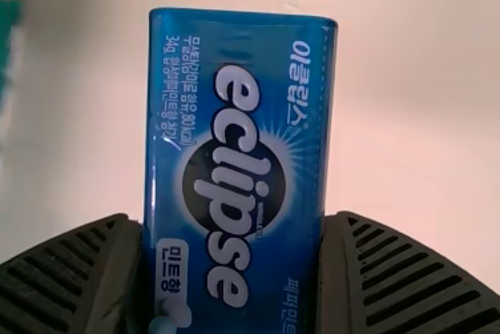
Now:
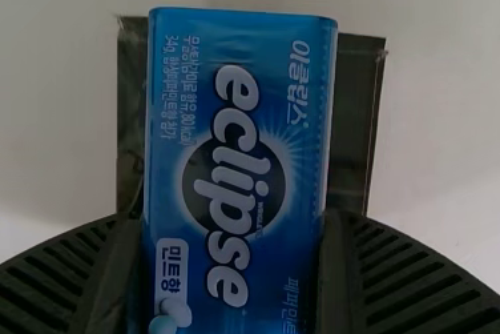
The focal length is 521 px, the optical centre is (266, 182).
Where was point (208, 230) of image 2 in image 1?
moved
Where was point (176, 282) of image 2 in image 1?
moved
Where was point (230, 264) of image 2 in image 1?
moved
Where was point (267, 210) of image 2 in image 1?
moved
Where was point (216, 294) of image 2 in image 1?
moved
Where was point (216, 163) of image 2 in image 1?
moved
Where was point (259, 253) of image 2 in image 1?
moved
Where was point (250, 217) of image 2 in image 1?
moved
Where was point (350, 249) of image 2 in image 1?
on the gripper
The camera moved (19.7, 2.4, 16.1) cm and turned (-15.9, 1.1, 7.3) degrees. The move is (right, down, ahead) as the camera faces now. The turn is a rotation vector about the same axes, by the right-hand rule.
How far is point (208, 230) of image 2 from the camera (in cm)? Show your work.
In image 1: it moved, so can't triangulate
Estimated depth ≈ 11.0 cm
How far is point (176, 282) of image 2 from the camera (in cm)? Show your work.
In image 1: it moved, so can't triangulate
Estimated depth ≈ 11.1 cm
